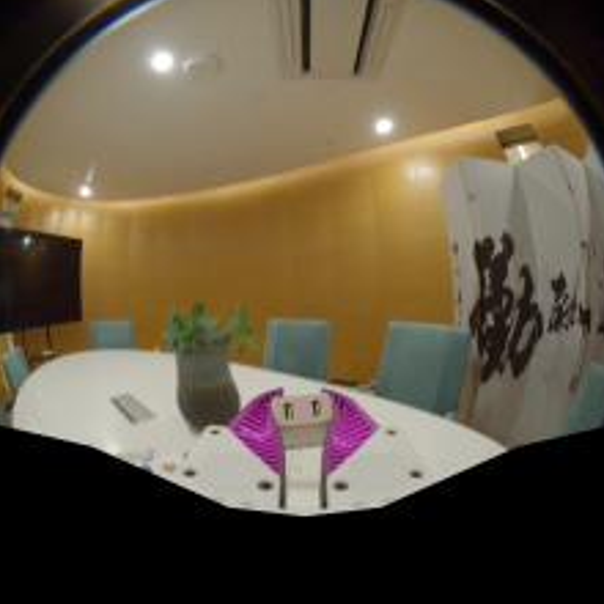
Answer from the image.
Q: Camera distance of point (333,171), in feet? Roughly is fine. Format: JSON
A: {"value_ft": 8}
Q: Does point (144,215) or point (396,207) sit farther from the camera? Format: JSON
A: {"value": "point (144,215)"}
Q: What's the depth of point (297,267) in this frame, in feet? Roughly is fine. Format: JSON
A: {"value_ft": 10}
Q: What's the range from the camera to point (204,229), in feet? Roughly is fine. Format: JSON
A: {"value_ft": 10}
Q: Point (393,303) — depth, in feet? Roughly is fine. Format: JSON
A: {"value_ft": 8}
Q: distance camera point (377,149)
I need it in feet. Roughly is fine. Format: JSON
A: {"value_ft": 7}
